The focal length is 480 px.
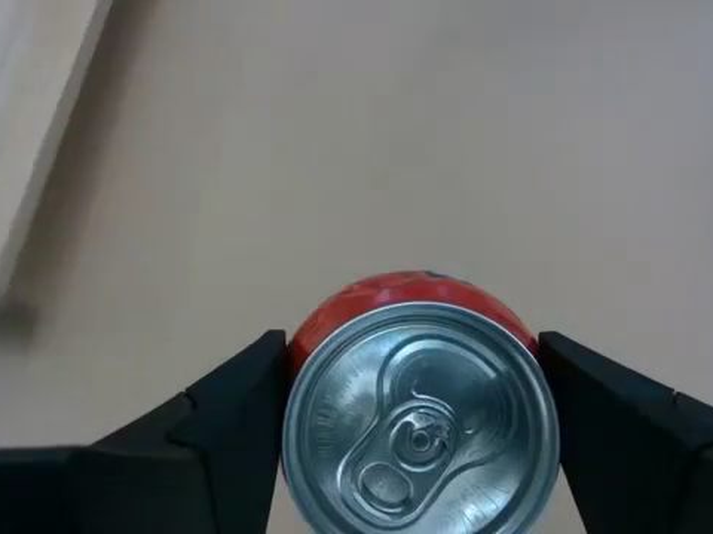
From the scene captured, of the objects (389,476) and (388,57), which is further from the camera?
(388,57)

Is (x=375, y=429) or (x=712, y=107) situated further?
(x=712, y=107)

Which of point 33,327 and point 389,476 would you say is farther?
point 33,327

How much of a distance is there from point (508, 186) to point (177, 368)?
249mm

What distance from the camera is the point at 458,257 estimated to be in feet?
1.046

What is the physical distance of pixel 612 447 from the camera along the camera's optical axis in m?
0.076

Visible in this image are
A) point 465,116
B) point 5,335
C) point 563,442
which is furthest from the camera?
point 465,116

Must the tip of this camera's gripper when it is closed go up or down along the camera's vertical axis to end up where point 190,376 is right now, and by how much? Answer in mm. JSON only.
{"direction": "down", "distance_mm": 44}

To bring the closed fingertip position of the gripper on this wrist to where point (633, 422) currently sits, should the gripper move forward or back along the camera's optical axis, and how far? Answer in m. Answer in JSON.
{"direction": "back", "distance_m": 0.039}

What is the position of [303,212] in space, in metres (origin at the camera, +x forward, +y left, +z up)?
(0.322, 0.035, 0.036)

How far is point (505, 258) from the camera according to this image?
32.1 centimetres

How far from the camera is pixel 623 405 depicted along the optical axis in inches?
2.85

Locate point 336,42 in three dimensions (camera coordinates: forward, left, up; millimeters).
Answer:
(368, 15, 172)

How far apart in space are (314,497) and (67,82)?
341 mm

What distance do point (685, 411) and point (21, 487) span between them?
79 mm

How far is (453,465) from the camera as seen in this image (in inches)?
3.77

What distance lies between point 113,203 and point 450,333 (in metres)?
0.282

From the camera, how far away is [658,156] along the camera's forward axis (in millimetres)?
358

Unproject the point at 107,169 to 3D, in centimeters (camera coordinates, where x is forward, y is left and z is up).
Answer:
(31.8, 16.2, 6.3)

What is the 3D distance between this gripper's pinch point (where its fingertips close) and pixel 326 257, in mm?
209

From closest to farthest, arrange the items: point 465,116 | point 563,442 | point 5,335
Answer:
1. point 563,442
2. point 5,335
3. point 465,116

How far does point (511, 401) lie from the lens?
0.093m

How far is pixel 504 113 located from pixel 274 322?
0.229 meters

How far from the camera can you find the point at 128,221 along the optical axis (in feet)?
1.016

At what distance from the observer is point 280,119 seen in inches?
13.46

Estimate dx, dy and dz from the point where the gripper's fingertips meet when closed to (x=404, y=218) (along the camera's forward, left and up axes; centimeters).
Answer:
(21.6, -1.9, 5.3)

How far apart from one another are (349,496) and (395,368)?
27 mm
